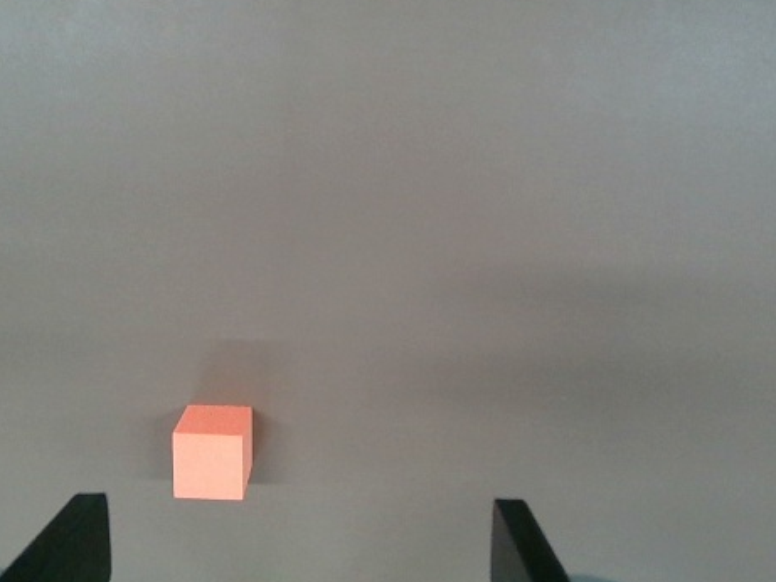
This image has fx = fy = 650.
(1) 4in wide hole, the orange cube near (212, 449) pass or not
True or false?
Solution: true
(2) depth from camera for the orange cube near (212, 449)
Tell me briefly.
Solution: The camera is separated from the orange cube near (212, 449) by 0.564m.
